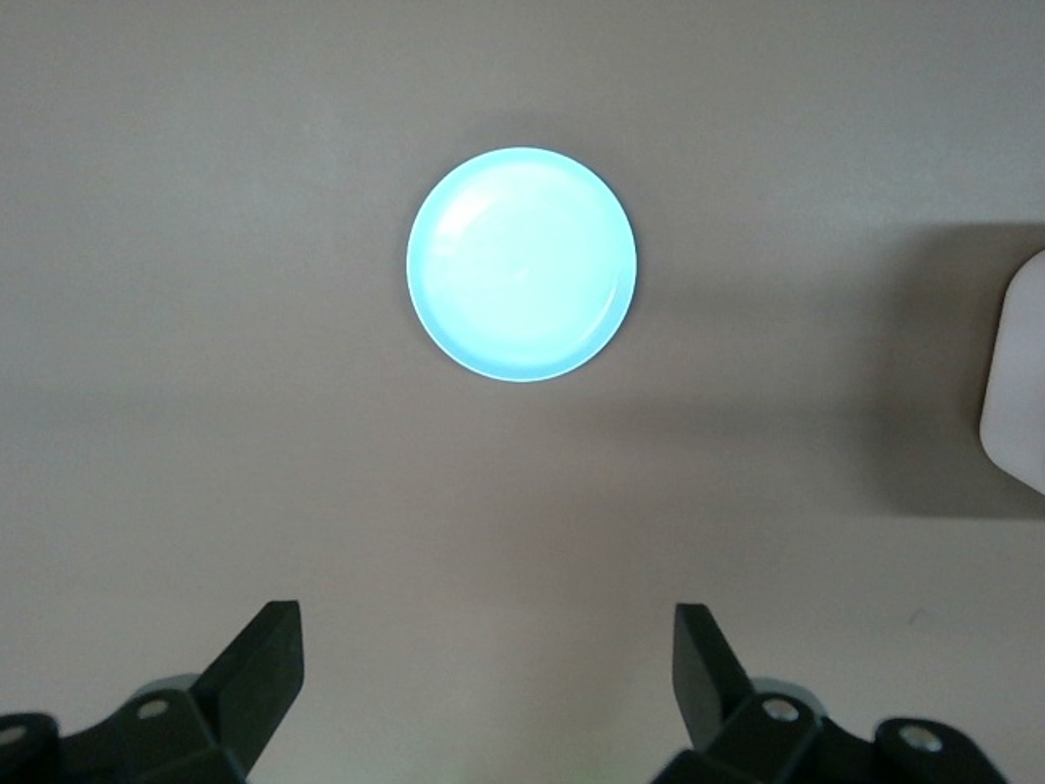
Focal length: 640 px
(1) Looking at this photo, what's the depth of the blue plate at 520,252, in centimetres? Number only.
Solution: 51.9
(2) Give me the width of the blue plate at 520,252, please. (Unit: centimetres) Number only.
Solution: 18.5
